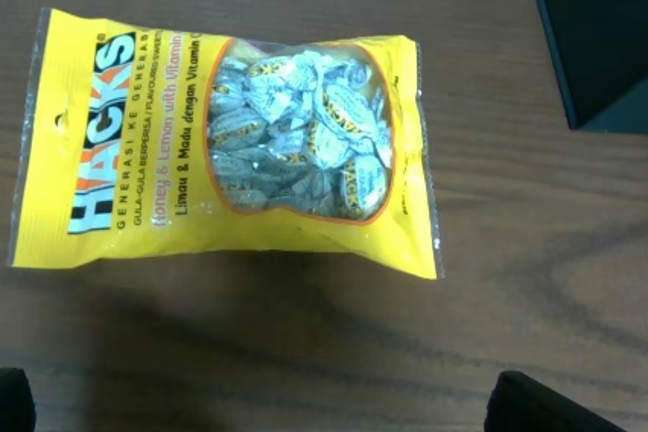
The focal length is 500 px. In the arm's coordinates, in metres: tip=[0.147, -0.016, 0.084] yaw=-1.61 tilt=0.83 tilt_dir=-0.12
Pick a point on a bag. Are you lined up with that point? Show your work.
Bag: pixel (213, 143)
Spot straight below the gripper: (229, 403)
Offset right in the picture ≈ -0.011 m
Offset up in the picture ≈ 0.092 m
Picture right, in the arm's axes = (cos(yaw), sin(yaw)) = (cos(-1.61), sin(-1.61)) = (-0.039, -0.999)
Picture up, in the arm's axes = (-sin(yaw), cos(yaw)) = (0.999, -0.039)
Move = offset right · picture right + offset up · picture up = -0.011 · (-0.039, -0.999) + 0.092 · (0.999, -0.039) = (0.092, 0.007) m
New position = tip + move = (0.147, -0.016) + (0.092, 0.007) = (0.239, -0.009) m
Distance to move = √(0.092² + 0.007²) = 0.092 m
Lined up (within 0.02 m)? 0.092 ≥ 0.02, so no
